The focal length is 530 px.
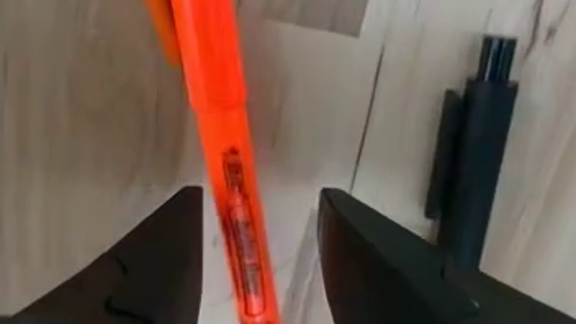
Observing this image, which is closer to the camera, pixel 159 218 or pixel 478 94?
pixel 159 218

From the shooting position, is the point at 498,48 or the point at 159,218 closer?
the point at 159,218

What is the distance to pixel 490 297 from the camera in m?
0.069

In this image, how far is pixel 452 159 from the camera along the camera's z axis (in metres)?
0.123

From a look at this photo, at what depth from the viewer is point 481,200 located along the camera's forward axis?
0.405 feet

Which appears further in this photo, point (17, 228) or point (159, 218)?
point (17, 228)

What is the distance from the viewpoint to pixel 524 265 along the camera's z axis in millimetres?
141

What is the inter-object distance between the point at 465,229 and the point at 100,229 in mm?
83

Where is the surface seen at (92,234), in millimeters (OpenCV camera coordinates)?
(-46, 17, 121)

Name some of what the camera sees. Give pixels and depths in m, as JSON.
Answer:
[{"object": "red-orange pen", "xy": [216, 118], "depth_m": 0.099}, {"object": "black pen", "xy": [477, 151], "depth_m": 0.119}]

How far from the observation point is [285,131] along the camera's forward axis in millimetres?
118

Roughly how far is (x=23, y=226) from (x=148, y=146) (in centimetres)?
3.6

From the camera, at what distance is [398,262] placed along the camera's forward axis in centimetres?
7.7

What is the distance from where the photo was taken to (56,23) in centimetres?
10.1

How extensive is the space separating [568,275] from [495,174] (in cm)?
4.3

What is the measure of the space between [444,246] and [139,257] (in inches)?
3.12

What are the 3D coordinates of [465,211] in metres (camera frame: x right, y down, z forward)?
(0.039, 0.011, 0.124)

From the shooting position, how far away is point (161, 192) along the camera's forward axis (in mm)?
118
